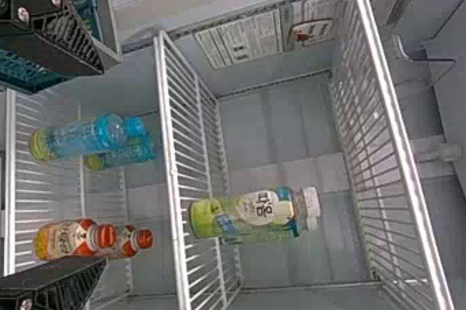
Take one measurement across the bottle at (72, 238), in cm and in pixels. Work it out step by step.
Real size ~ 13.1 cm
Edge pixels: (35, 242), (115, 234)
Size in the image = sqrt((115 - 35)**2 + (242 - 234)**2) = 80 px
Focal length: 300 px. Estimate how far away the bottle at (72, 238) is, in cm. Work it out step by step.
Distance from the camera = focal length * real size / size in the image = 300 * 13.1 / 80 = 49.1 cm
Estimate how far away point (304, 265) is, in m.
0.649
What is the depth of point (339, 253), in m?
0.633
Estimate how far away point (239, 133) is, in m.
0.738
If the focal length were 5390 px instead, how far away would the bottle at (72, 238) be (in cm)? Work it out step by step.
Distance from the camera = focal length * real size / size in the image = 5390 * 13.1 / 80 = 882.6 cm
